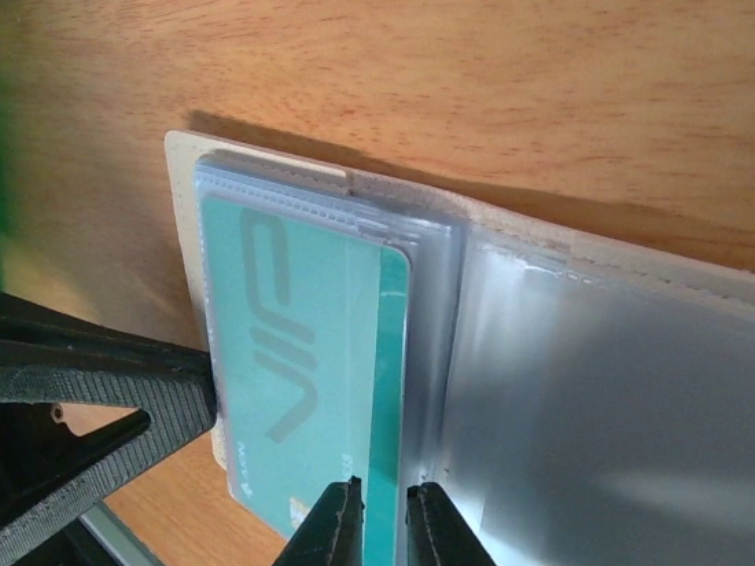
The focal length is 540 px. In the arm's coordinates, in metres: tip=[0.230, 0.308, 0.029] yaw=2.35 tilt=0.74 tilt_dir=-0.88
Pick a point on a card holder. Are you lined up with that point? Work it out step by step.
Card holder: at (614, 404)
Going straight down, the gripper lands at: (407, 492)
Error right in the image ≈ 0.031 m
Error up in the image ≈ 0.028 m
Image right, in the arm's axes = (cos(yaw), sin(yaw)) = (cos(2.35), sin(2.35)) = (-0.703, 0.711)
Image up, in the arm's axes = (-sin(yaw), cos(yaw)) = (-0.711, -0.703)
Move = error right · image right + error up · image up = 0.031 · (-0.703, 0.711) + 0.028 · (-0.711, -0.703) = (-0.042, 0.002) m
New position = tip + move = (0.230, 0.308) + (-0.042, 0.002) = (0.188, 0.310) m
Length of the move = √((-0.042)² + 0.002²) = 0.042 m
Lined up (within 0.02 m)? 0.042 ≥ 0.02, so no
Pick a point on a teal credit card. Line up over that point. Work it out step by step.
Teal credit card: at (306, 298)
Going straight down, the gripper lands at: (407, 492)
Error right in the image ≈ -0.024 m
Error up in the image ≈ 0.033 m
Image right, in the arm's axes = (cos(yaw), sin(yaw)) = (cos(2.35), sin(2.35)) = (-0.703, 0.711)
Image up, in the arm's axes = (-sin(yaw), cos(yaw)) = (-0.711, -0.703)
Move = error right · image right + error up · image up = -0.024 · (-0.703, 0.711) + 0.033 · (-0.711, -0.703) = (-0.007, -0.040) m
New position = tip + move = (0.230, 0.308) + (-0.007, -0.040) = (0.223, 0.268) m
Length of the move = √((-0.007)² + (-0.040)²) = 0.041 m
Lined up before the move (within 0.02 m)? 0.041 ≥ 0.02, so no
